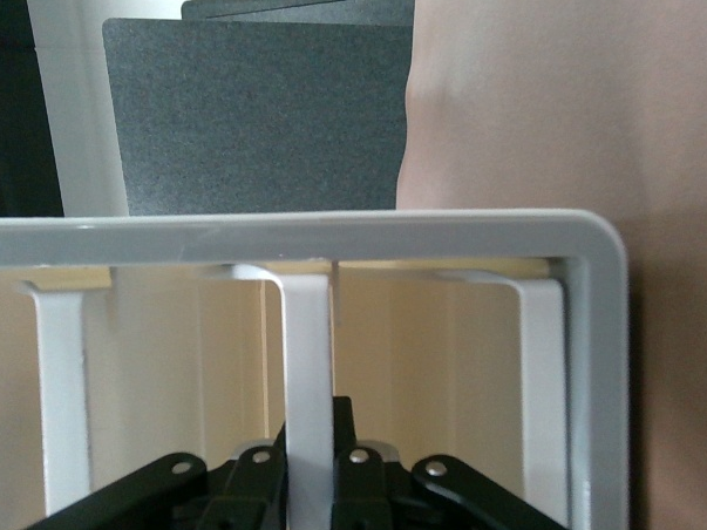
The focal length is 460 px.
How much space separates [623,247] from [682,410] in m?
0.04

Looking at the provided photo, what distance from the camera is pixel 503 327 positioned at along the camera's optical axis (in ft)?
0.49

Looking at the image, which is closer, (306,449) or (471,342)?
(306,449)

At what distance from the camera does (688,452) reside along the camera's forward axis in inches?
4.34

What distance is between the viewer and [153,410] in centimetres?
16.2

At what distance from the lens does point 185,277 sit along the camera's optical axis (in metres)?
0.19

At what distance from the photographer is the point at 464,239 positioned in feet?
0.39

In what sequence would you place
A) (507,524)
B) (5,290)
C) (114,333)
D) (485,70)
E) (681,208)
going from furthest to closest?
(485,70), (5,290), (114,333), (681,208), (507,524)

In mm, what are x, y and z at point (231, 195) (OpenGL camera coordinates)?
(-720, 411, -2676)

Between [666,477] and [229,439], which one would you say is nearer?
[666,477]

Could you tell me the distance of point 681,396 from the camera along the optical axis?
11.2 cm

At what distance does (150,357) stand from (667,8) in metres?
0.19

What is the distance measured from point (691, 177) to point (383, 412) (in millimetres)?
211

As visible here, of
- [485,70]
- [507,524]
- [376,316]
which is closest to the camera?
[507,524]

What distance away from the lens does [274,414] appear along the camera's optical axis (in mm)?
305

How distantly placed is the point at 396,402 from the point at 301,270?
17.7 centimetres

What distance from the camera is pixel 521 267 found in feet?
0.43

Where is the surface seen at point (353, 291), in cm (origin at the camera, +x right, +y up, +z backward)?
(0.0, -1.7, -29.2)

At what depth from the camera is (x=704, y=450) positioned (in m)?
0.11

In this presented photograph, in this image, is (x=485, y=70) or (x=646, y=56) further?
(x=485, y=70)

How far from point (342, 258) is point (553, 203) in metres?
0.10

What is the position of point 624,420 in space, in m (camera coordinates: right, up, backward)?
(0.075, -0.043, -0.125)

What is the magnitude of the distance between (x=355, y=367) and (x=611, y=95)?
19.6cm
